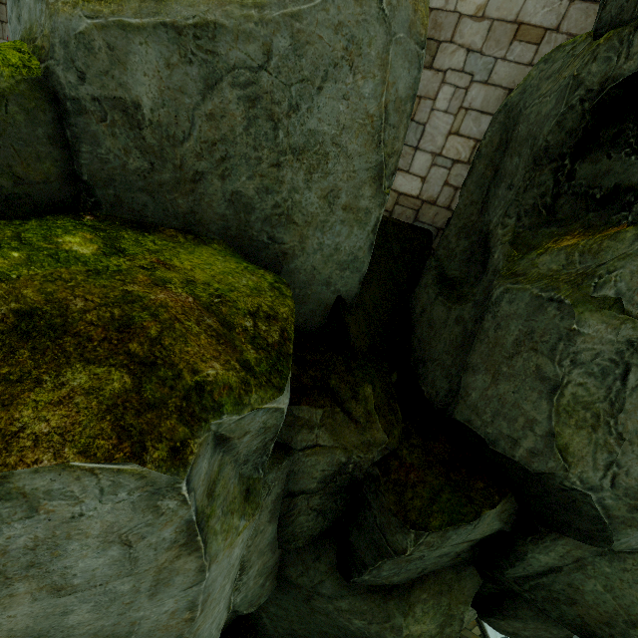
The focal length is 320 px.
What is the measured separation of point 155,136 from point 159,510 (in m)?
2.62

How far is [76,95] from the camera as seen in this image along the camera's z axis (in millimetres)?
2322

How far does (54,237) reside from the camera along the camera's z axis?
2141mm

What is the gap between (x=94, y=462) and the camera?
1.33 metres

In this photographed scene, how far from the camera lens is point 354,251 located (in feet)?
11.2

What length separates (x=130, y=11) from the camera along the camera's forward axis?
2.19 meters

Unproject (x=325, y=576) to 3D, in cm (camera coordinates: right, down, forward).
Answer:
(9, 339, 420)

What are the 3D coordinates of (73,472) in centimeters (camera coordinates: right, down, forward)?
(-100, 63, 130)

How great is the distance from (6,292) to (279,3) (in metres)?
2.61

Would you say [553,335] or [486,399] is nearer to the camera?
[553,335]

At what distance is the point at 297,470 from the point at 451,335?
2306 mm

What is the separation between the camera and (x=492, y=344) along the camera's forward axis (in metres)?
3.04

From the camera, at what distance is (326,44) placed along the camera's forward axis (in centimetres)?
245

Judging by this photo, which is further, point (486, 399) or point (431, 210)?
point (431, 210)

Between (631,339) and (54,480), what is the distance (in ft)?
11.4

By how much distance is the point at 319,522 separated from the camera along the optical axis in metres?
3.92

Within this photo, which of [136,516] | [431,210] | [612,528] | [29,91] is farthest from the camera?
[431,210]

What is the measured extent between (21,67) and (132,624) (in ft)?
12.2

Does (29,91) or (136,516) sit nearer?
(136,516)

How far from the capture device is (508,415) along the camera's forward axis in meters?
2.84

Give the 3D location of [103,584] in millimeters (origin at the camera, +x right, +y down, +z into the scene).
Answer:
(-1123, 1383, 1660)

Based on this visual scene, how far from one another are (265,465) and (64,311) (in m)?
1.98

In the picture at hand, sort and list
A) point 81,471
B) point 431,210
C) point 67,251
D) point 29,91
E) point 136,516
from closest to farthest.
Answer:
point 81,471
point 136,516
point 67,251
point 29,91
point 431,210
